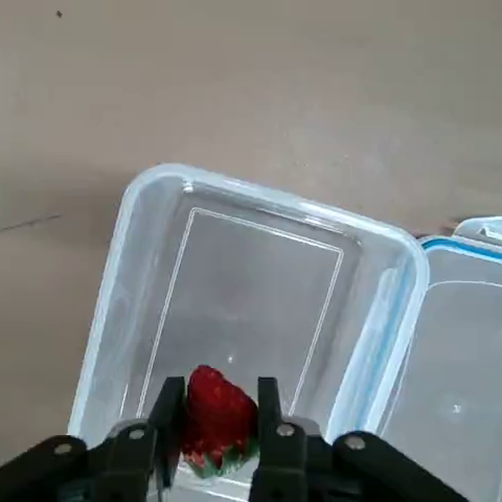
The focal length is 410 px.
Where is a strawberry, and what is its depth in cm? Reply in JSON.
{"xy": [217, 416], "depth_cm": 14.0}
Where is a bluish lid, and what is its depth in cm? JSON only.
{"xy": [496, 345], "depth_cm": 23.5}
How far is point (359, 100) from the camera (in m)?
0.22
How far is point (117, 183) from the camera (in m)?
0.22
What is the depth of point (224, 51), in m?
0.21
